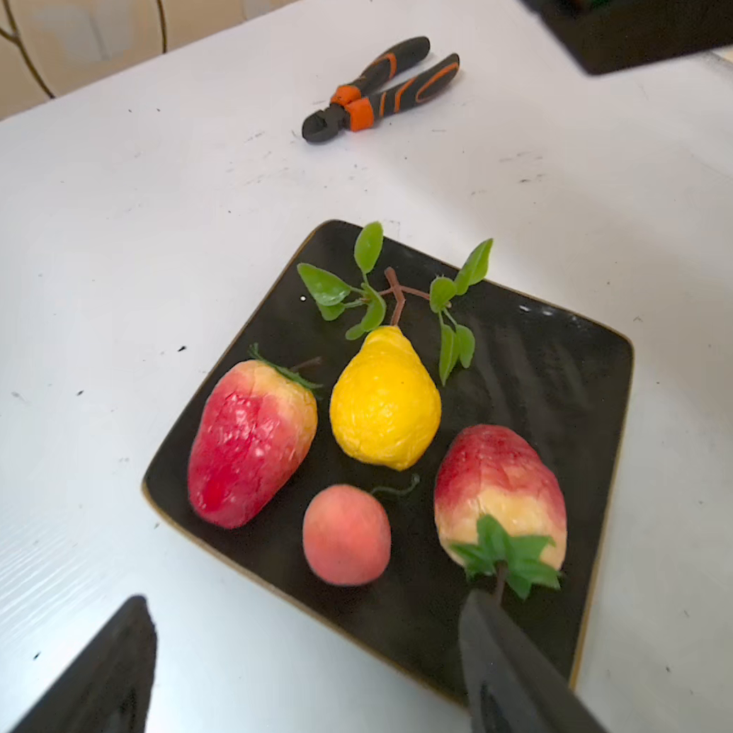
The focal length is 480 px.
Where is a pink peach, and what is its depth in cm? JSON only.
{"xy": [347, 533], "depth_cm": 19.8}
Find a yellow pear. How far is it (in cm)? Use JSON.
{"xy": [384, 401], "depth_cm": 20.8}
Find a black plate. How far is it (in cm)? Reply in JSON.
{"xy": [549, 377], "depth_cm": 26.2}
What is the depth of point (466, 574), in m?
0.207
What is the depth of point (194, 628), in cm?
22.0
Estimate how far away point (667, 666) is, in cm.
21.0
